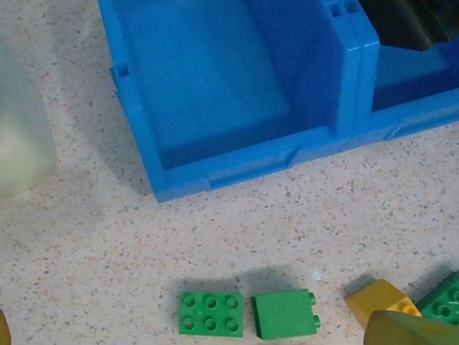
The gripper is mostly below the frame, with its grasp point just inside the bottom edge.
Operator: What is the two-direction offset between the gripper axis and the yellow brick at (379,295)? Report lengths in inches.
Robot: Shift 5.7 in to the right and 4.4 in down.
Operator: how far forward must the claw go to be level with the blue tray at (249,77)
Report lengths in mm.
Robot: Looks like 292 mm.
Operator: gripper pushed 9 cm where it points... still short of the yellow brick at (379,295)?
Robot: yes
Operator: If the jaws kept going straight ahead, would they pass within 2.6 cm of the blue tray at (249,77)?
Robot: no
